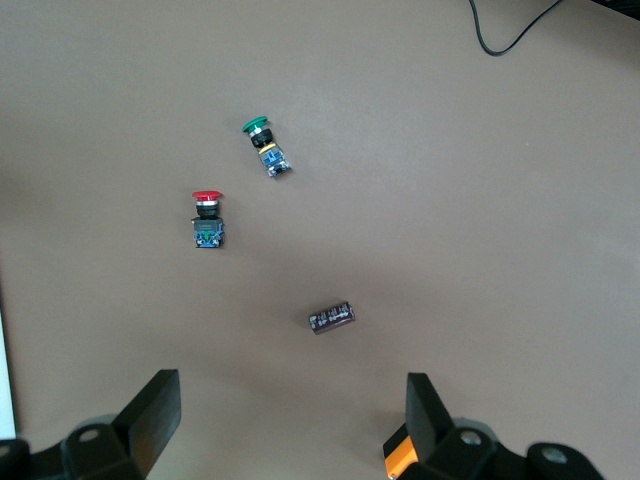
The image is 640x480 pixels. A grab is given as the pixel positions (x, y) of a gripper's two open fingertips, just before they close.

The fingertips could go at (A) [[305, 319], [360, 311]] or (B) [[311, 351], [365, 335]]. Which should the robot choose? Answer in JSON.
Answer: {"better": "A", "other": "misses"}

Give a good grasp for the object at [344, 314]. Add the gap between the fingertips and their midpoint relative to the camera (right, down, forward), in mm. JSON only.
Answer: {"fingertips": [[326, 301], [339, 334]], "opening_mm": 54, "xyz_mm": [16, 113, 574]}

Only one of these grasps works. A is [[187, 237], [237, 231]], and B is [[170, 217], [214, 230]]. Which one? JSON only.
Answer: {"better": "A", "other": "finger_hits_object"}

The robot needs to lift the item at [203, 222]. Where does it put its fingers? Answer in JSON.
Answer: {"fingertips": [[189, 220], [230, 218]]}

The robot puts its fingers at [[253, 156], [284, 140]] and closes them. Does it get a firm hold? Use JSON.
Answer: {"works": true}

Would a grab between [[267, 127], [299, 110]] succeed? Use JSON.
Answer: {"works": false, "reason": "finger_hits_object"}

